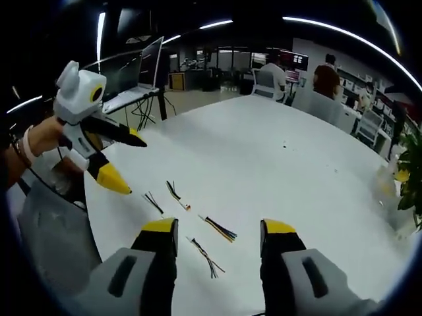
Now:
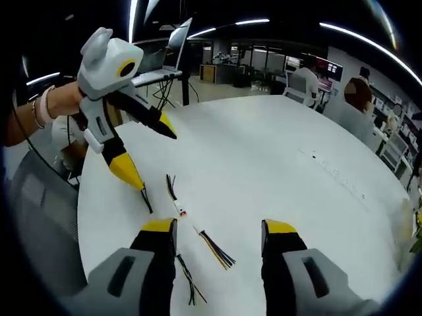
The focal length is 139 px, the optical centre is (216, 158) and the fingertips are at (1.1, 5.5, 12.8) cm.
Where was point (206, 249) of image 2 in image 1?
[212, 230]
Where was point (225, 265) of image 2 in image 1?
[230, 239]
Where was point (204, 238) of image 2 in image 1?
[209, 222]
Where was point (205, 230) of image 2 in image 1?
[209, 216]
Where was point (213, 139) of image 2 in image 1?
[198, 145]
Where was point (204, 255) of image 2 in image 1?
[212, 234]
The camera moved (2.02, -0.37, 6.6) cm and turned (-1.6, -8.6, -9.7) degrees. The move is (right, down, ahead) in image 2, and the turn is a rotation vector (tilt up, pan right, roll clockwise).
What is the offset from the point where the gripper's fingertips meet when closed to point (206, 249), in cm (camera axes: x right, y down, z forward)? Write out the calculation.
In image 1: (212, 230)
Lens distortion: too large to triangulate
Estimated depth ~ 16.0 cm
Right of the camera ~ -1.3 cm
Down from the camera ~ 12.6 cm
Offset = (right, down, depth) - fingertips = (-1.3, 12.6, 16.0) - (1.1, 5.5, 12.8) = (-2.4, 7.1, 3.2) cm
Is that point where the fingertips would close? no
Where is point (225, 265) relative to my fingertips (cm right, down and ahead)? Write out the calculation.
In image 1: (230, 239)
Lens distortion: too large to triangulate
Estimated depth ~ 14.3 cm
Right of the camera ~ 1.3 cm
Down from the camera ~ 14.2 cm
Offset = (right, down, depth) - fingertips = (1.3, 14.2, 14.3) - (1.1, 5.5, 12.8) = (0.2, 8.7, 1.5) cm
Is that point where the fingertips would close? no
